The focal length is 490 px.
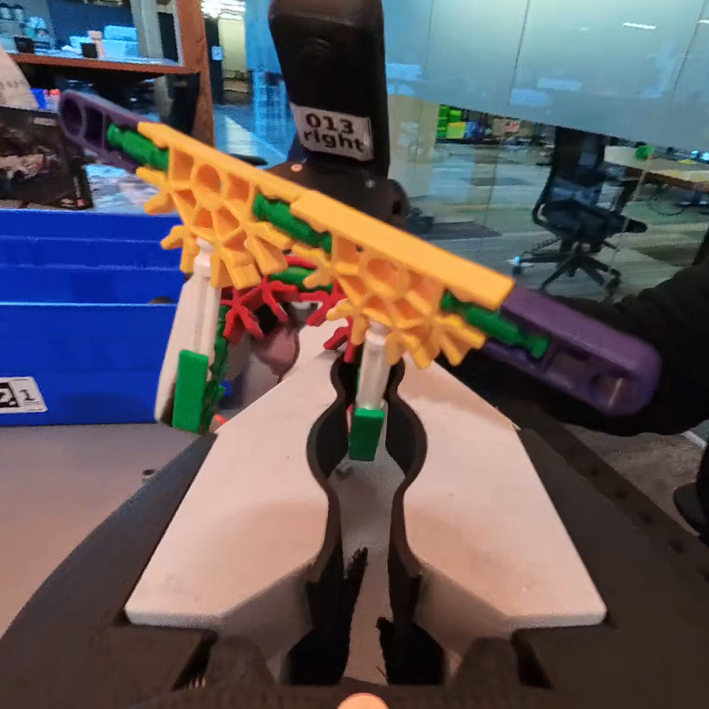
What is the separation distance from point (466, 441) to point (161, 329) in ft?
0.898

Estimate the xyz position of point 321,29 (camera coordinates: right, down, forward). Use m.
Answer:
(-0.012, -0.123, 0.198)

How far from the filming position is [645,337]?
386 mm

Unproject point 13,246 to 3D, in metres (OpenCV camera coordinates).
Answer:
(-0.321, -0.098, 0.481)

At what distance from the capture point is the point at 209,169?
97 millimetres

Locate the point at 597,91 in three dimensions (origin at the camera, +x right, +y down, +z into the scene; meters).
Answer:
(1.033, -1.089, 2.122)

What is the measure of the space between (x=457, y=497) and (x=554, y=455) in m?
0.022

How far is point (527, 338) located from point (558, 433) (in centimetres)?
30.9

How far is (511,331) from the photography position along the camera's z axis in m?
0.077

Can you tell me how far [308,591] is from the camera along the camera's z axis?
0.067 m

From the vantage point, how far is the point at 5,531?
0.908 ft

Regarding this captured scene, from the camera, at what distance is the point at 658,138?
1.934 m

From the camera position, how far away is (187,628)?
6.0cm

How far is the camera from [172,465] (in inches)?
3.42

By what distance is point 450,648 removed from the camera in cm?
7.0
